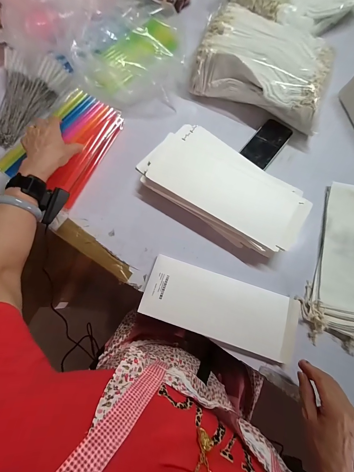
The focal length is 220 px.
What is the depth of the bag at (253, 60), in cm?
59.0
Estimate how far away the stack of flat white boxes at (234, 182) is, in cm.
50.6
